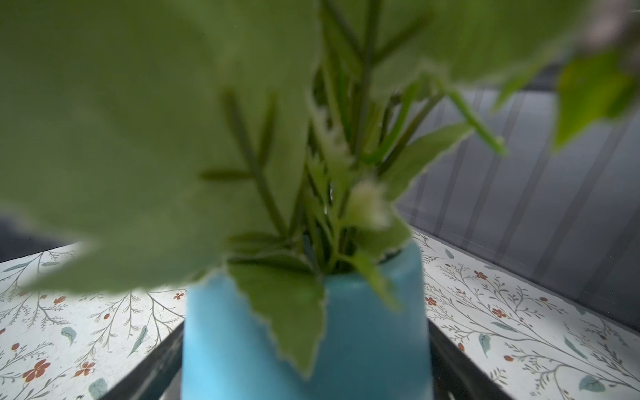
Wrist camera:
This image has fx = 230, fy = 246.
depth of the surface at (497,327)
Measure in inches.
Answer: About 12.2 in.
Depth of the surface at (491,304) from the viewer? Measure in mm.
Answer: About 342 mm.
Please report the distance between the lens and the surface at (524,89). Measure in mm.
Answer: About 363 mm.
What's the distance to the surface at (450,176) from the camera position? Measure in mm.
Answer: About 469 mm.
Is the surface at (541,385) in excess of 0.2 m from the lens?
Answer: Yes.
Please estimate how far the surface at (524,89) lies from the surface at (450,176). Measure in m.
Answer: About 0.165 m.
